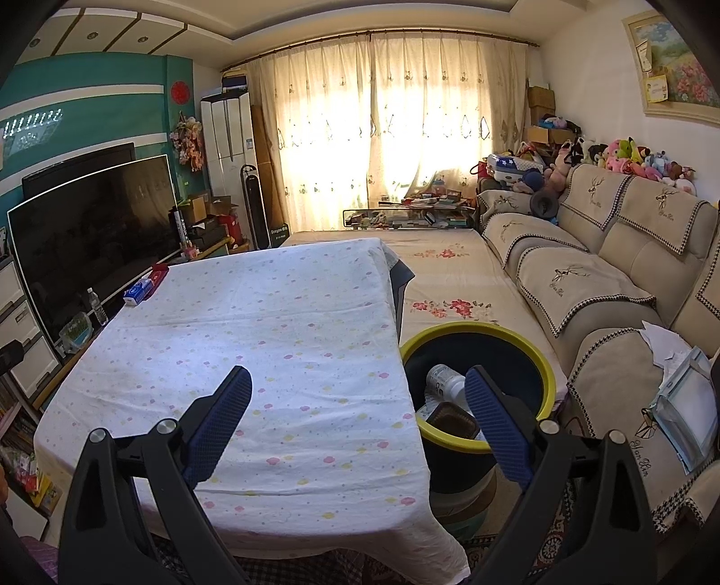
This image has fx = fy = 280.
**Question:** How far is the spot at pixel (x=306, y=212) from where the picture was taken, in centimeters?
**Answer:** It's 300.9 cm away.

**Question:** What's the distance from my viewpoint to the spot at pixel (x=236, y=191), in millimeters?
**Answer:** The spot at pixel (x=236, y=191) sits about 2447 mm away.

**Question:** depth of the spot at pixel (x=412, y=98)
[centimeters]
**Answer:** Its depth is about 223.7 cm.

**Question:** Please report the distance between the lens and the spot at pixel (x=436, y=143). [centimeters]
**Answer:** The camera is 243.6 cm from the spot at pixel (x=436, y=143).

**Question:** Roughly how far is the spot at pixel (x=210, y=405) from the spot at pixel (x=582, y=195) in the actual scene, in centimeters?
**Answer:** roughly 218.2 cm

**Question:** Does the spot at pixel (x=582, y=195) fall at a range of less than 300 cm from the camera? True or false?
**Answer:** true

